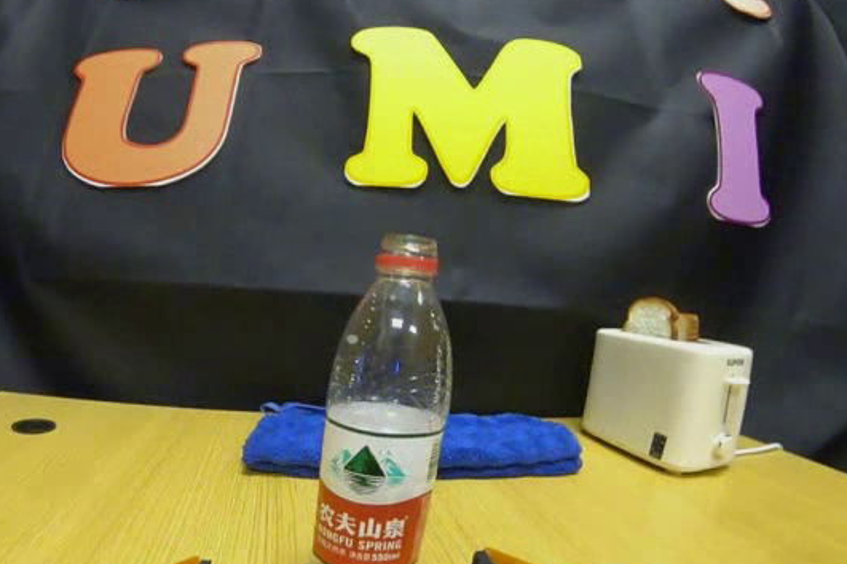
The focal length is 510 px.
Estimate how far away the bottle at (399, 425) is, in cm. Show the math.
True span ≈ 5.3 cm
Opposite edges: (326, 418), (442, 430)
Apparent span = √((442 - 326)² + (430 - 418)²) = 117 px
Depth = focal length · true span / apparent span = 510 · 5.3 / 117 = 23.1 cm
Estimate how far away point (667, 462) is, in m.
0.441
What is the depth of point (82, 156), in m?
0.588
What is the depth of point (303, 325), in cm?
60.7
